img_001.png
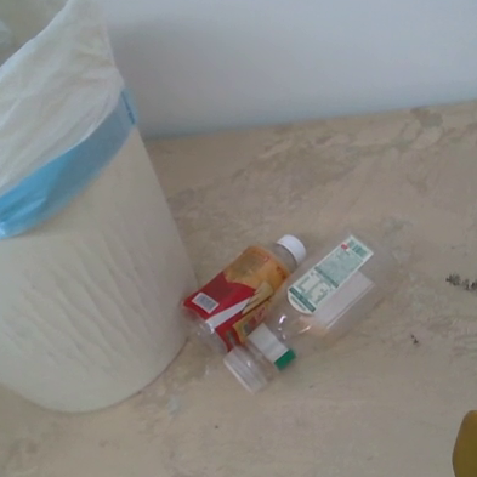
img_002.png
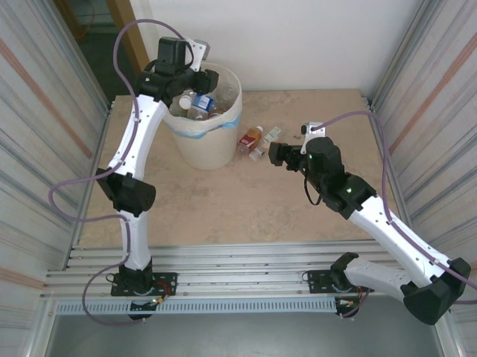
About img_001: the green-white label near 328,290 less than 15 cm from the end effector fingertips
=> No.
